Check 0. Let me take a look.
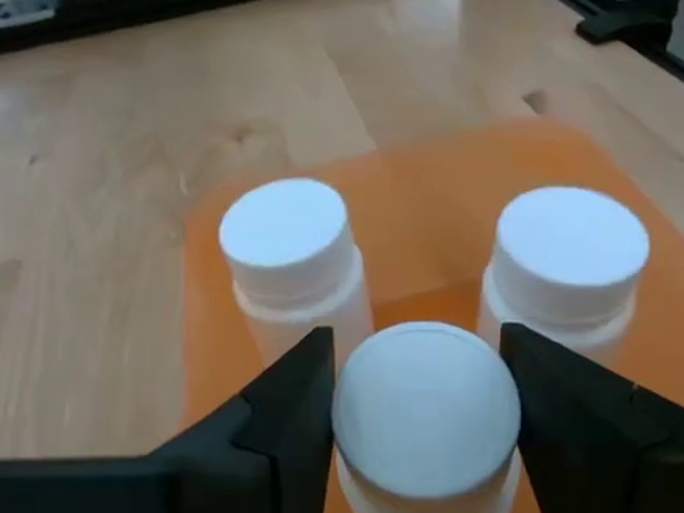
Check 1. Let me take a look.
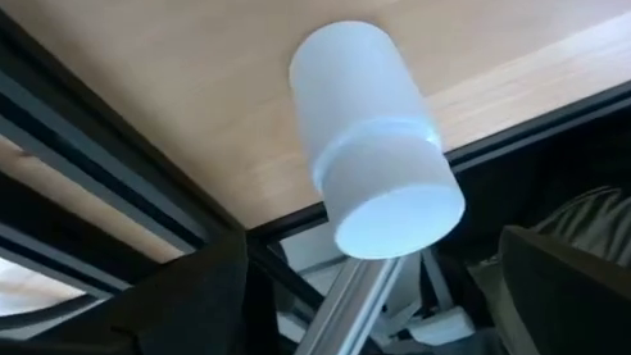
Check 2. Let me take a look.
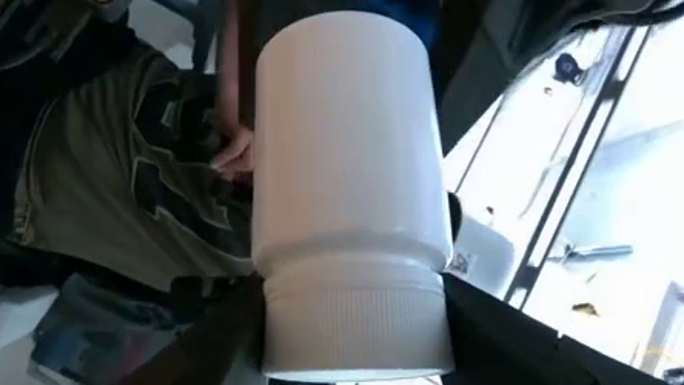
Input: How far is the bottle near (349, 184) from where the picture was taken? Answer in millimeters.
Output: 92 millimetres.
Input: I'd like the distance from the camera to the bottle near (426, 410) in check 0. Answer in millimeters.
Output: 85 millimetres.
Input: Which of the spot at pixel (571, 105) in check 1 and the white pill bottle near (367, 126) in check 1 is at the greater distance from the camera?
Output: The spot at pixel (571, 105) in check 1.
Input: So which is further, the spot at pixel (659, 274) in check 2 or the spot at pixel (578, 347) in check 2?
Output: The spot at pixel (659, 274) in check 2.
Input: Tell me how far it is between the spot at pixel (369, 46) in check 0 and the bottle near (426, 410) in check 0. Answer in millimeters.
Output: 333 millimetres.
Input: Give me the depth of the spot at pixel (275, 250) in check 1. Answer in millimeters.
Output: 246 millimetres.
